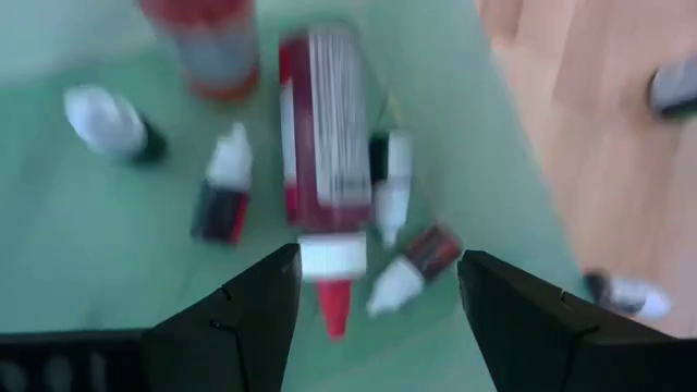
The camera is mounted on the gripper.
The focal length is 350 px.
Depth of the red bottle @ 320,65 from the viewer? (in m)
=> Maybe 0.132 m.
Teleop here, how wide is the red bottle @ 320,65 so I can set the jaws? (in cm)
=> I'd say 3.3 cm.
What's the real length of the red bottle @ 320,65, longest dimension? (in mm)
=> About 122 mm.
